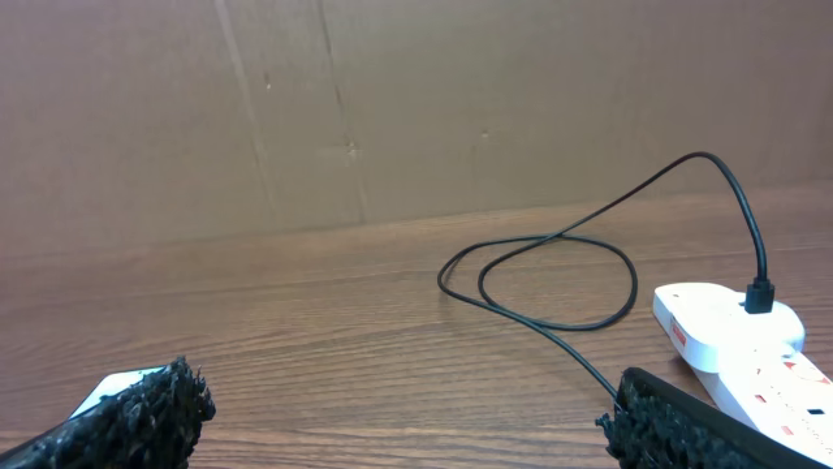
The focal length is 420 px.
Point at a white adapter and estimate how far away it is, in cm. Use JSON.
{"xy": [768, 386], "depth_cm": 25.6}
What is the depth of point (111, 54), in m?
0.592
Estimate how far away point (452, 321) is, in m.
0.412
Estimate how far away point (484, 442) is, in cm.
28.8
